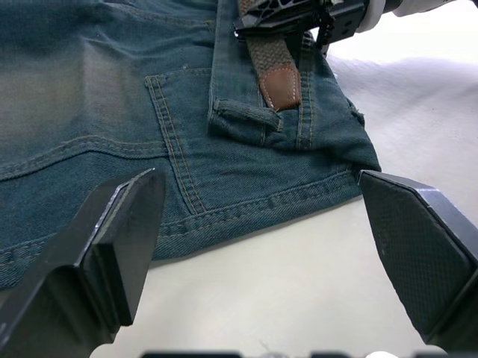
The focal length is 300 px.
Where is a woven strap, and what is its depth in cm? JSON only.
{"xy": [274, 65], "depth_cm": 24.0}
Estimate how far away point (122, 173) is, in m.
0.174
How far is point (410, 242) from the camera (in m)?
0.074
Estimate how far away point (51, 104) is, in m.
0.206
